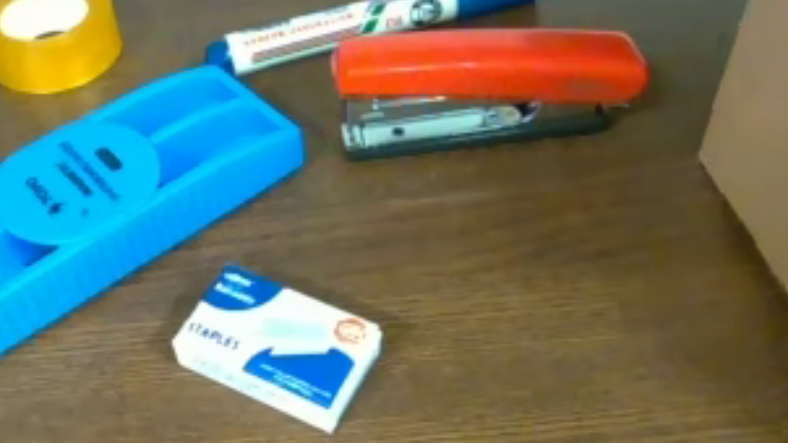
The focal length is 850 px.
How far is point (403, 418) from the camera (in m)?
0.236
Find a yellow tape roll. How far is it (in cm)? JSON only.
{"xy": [48, 27], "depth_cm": 33.6}
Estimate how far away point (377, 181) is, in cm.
29.1
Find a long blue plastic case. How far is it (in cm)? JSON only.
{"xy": [1, 259], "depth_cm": 25.8}
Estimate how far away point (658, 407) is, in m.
0.232
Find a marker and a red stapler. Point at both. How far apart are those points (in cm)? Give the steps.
Marker: at (257, 50), depth ≈ 32.0 cm
Red stapler: at (452, 89), depth ≈ 27.4 cm
Gap in the image plane ≈ 7.0 cm
Depth gap = 32.0 - 27.4 = 4.6 cm
Total distance = √(gap in the image plane² + depth gap²) = √(7.0² + 4.6²) = 8.4 cm
